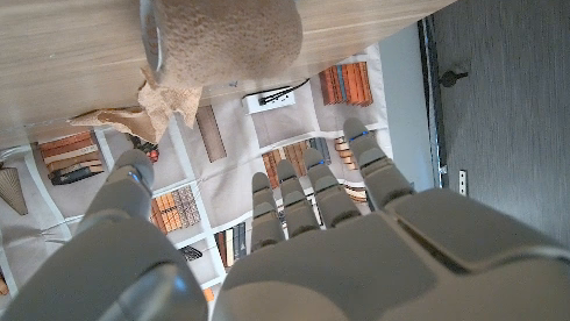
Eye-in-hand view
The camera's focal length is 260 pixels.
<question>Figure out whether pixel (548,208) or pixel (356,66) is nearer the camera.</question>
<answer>Pixel (356,66)</answer>
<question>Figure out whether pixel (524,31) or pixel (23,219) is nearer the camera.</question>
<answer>Pixel (23,219)</answer>
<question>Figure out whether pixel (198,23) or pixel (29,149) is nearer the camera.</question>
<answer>Pixel (198,23)</answer>
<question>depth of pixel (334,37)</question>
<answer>About 0.322 metres</answer>
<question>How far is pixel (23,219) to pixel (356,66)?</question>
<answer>About 0.998 metres</answer>
